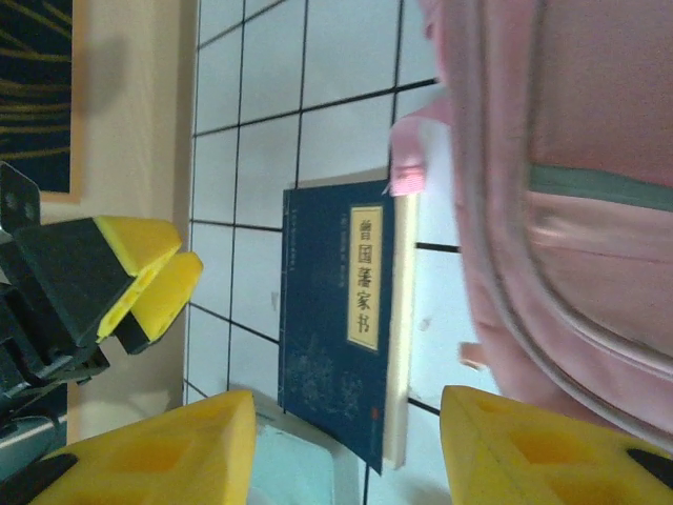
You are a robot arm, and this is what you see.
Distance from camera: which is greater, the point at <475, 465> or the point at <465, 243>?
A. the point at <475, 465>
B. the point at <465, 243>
B
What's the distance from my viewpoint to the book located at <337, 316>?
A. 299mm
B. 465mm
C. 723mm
A
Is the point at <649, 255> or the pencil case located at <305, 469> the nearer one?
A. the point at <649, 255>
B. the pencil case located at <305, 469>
A
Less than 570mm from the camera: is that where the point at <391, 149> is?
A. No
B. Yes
B
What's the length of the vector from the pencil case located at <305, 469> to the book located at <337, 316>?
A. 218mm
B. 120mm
B
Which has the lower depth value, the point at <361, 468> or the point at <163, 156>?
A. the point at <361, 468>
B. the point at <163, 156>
A
